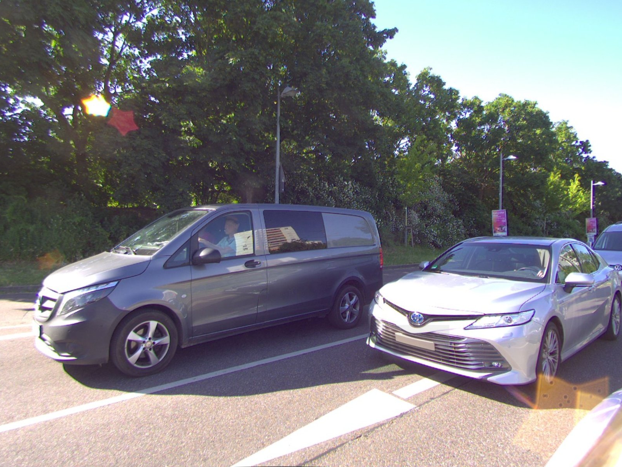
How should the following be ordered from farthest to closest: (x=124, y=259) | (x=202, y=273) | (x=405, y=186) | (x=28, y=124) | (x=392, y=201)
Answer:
(x=392, y=201) > (x=405, y=186) > (x=28, y=124) > (x=202, y=273) > (x=124, y=259)

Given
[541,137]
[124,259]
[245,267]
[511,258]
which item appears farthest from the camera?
[541,137]

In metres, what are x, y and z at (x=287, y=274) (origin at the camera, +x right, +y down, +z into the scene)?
(-0.32, 0.53, 5.17)

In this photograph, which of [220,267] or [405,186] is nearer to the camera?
[220,267]

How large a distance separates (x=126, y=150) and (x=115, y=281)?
348 inches

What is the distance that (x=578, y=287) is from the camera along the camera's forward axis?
466 centimetres

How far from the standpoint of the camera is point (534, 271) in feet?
15.4

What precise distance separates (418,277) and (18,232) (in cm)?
1217

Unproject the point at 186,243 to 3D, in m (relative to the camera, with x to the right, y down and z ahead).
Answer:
(-1.42, 0.10, 4.28)

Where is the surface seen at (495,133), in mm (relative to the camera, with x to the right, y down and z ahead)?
(12669, -6634, 27588)

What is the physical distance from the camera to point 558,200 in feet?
121

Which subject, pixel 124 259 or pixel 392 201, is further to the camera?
pixel 392 201

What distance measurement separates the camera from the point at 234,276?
4612 mm

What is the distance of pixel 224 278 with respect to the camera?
4536 mm

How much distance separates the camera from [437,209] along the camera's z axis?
26.8 m

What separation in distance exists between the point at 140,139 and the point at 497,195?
90.3 feet

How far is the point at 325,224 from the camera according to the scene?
5.86 meters

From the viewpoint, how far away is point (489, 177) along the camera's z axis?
104 ft

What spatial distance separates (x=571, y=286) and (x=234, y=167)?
1121 centimetres

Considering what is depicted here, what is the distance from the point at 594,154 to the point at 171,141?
5394cm

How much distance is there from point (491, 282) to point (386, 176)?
2349 cm

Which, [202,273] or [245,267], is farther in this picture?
[245,267]

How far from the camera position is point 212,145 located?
1366 centimetres
